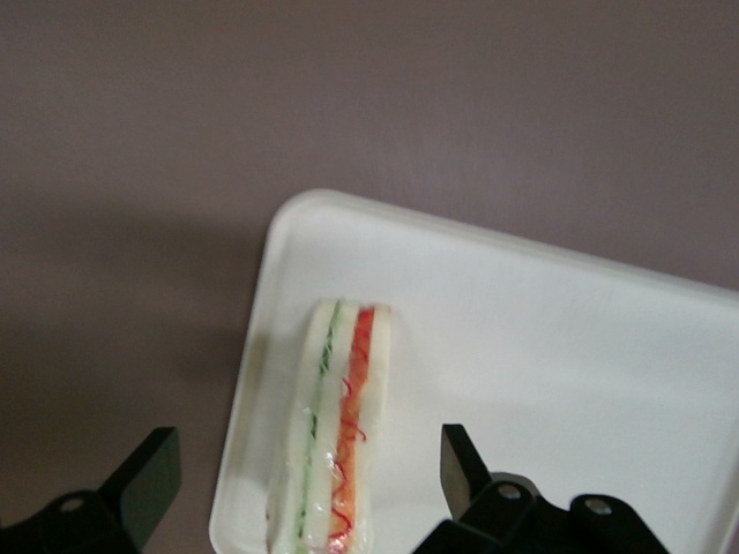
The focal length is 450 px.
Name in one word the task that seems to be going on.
Grasping
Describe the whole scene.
A wrapped sandwich with green and red-orange filling lies in a white tray with rounded corners. The tray rests on a plain brownish surface, and two black gripper fingers reach in from the bottom of the view.
Depth of the surface at <149, 444> from the viewer? Roughly is fine.
~129 mm
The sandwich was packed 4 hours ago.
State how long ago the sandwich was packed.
The sandwich was packed 4 hours ago.
Seen from the camera, which is farther off, the sandwich near <336, 431> or the surface at <536, 196>?
The surface at <536, 196>
Work out how far the tray near <554, 347> is from the camera's viewpoint. Roughly is fine.
~305 mm
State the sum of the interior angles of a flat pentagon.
The interior angles of a flat pentagon add up to 540 degrees.
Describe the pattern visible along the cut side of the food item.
It has lengthwise stripes of white, green and orange-red, with thin red squiggles over the orange-red band.
